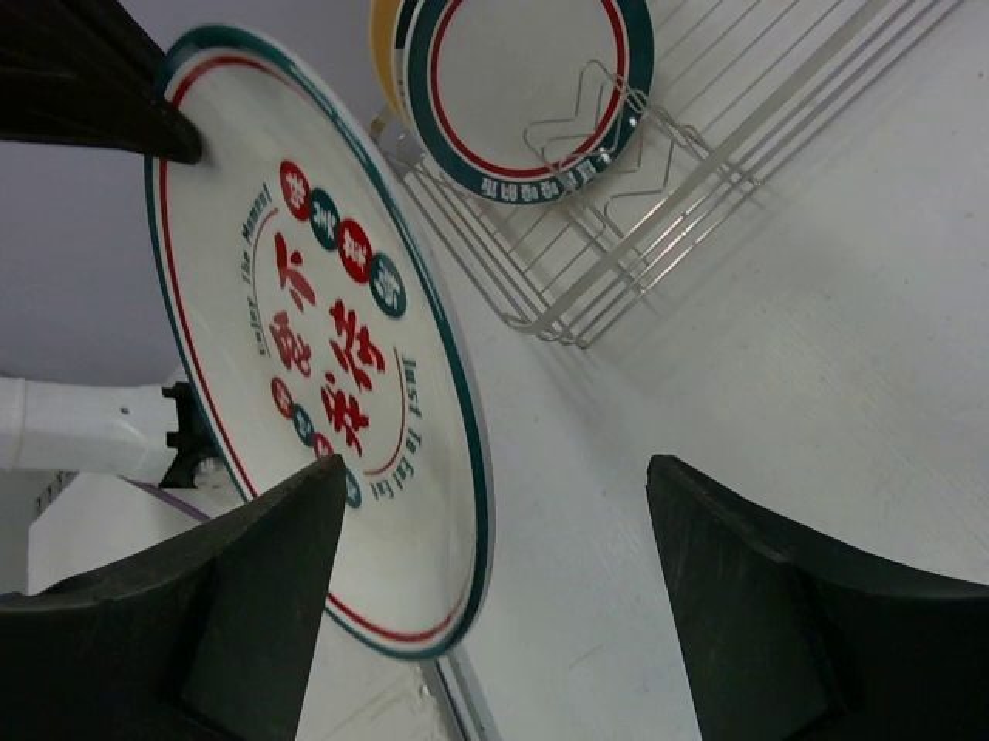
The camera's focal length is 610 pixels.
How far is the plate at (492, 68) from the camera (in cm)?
49.8
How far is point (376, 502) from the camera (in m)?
0.206
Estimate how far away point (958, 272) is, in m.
0.364
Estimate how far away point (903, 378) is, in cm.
36.3
